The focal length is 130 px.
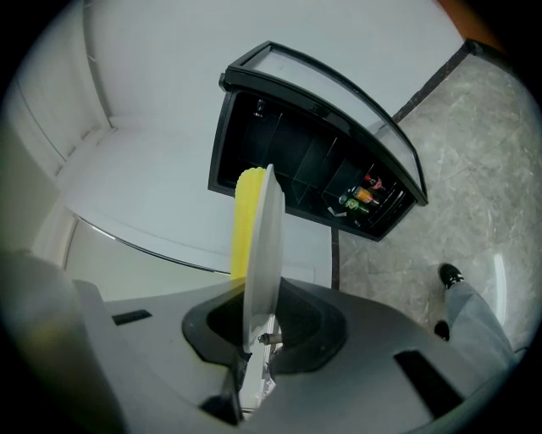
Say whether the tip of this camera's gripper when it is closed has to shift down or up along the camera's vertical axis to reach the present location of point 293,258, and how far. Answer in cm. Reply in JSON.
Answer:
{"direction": "down", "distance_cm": 26.0}

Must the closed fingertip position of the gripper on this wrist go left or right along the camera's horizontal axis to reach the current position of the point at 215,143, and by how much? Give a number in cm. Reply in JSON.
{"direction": "left", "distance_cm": 17.2}

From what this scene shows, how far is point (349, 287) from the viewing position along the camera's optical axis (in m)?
0.851

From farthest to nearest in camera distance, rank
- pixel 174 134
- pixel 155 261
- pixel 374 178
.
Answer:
pixel 174 134 → pixel 155 261 → pixel 374 178

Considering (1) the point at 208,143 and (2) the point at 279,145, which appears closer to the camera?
(2) the point at 279,145

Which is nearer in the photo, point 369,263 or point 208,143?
point 369,263

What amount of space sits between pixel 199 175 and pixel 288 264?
3.052 feet

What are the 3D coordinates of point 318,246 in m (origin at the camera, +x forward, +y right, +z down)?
(1.005, 0.389, 0.250)

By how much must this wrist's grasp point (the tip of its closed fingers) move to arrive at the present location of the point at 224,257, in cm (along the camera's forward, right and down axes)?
(64.6, -27.9, 20.4)

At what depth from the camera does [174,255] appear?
0.653 metres

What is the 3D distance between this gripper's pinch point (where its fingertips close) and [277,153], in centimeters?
66.6

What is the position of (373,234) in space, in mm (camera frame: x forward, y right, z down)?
(683, 656, 117)

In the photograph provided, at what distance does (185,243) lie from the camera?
0.697 m

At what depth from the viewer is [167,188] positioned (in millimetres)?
755

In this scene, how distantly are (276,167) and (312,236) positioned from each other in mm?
632

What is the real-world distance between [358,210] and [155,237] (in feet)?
4.240

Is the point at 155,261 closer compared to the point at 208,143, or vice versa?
the point at 155,261

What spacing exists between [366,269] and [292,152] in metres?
0.944

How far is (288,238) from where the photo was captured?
3.077 ft

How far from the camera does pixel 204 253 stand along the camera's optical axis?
2.357 ft

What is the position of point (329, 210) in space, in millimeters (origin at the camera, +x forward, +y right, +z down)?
(631, 303, -28)

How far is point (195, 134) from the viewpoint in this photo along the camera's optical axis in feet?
2.972

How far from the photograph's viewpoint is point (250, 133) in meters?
0.576

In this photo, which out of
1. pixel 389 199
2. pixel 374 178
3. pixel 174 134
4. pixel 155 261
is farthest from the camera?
pixel 174 134

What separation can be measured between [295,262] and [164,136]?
156.3 cm

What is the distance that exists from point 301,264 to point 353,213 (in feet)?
1.680

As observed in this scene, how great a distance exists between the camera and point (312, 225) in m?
1.054
